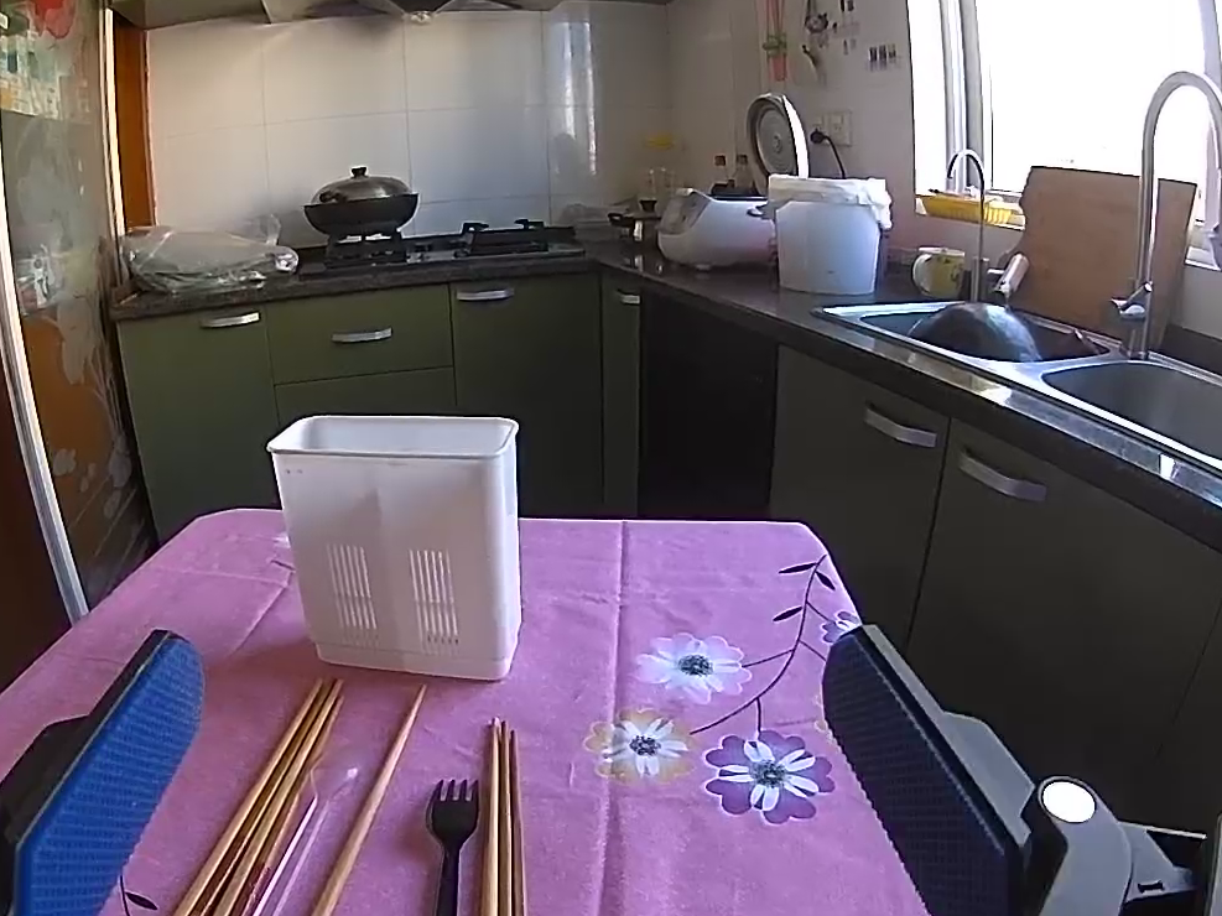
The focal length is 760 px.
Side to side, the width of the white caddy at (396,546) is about six inches.
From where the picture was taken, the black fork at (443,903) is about twelve inches away.
